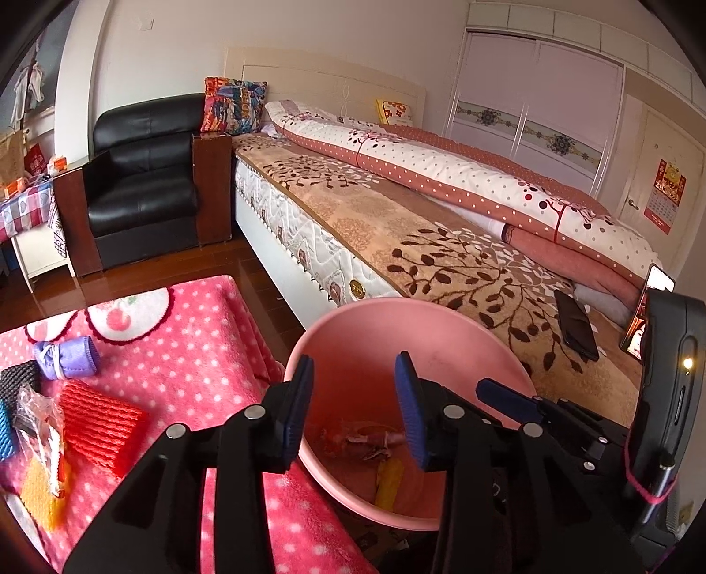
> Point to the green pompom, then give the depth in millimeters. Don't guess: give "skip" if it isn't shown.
skip
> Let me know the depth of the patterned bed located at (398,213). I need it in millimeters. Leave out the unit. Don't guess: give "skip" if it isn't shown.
541
